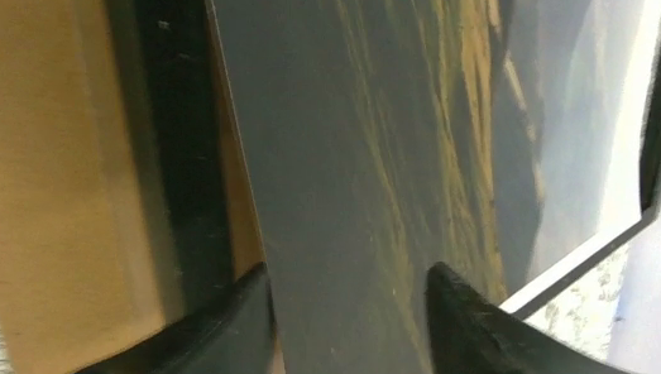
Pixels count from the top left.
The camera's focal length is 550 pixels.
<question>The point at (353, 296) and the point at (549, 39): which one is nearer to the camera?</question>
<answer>the point at (353, 296)</answer>
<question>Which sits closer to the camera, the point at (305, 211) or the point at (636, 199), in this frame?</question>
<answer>the point at (305, 211)</answer>
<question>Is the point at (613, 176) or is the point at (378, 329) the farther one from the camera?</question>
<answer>the point at (613, 176)</answer>
